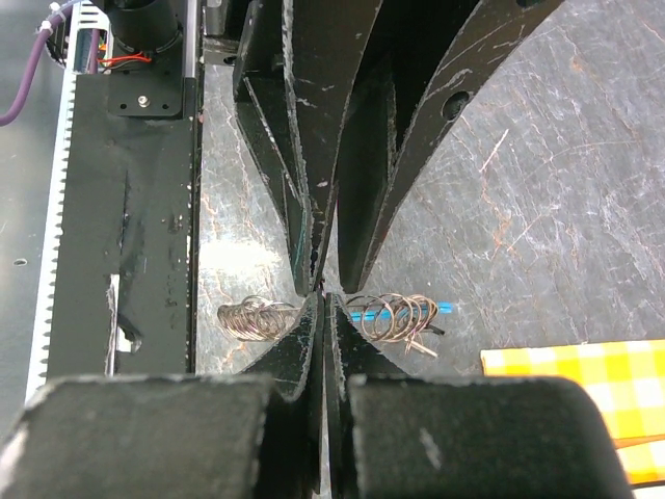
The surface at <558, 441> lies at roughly 3 cm from the camera.
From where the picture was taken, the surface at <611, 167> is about 45 cm away.
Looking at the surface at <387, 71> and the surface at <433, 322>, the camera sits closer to the surface at <387, 71>.
